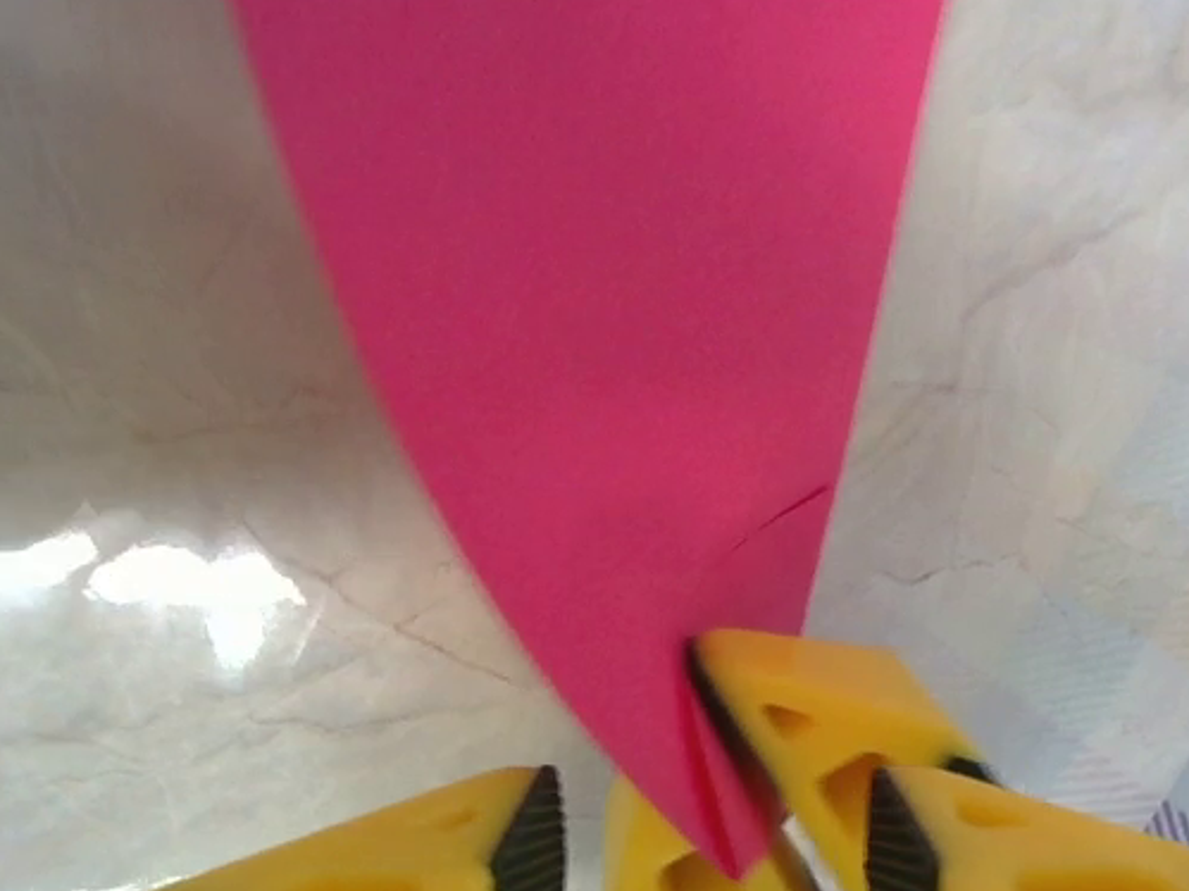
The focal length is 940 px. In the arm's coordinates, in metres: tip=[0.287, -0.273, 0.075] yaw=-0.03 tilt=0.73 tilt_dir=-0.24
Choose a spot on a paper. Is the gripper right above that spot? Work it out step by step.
Paper: pixel (594, 132)
Going straight down, the gripper lands at: (431, 542)
Offset right in the image: about 0.027 m
Offset up in the image: about 0.051 m
Image right, in the arm's axes = (cos(yaw), sin(yaw)) = (cos(-0.03), sin(-0.03)) = (1.000, -0.030)
Image up, in the arm's axes = (-sin(yaw), cos(yaw)) = (0.030, 1.000)
Move = offset right * image right + offset up * image up = 0.027 * (1.000, -0.030) + 0.051 * (0.030, 1.000) = (0.029, 0.050) m
Target = tip + move = (0.287, -0.273) + (0.029, 0.050) = (0.316, -0.223) m
Distance to move = sqrt(0.029^2 + 0.050^2) = 0.058 m
Lined up (within 0.02 m)? 0.058 >= 0.02, so no
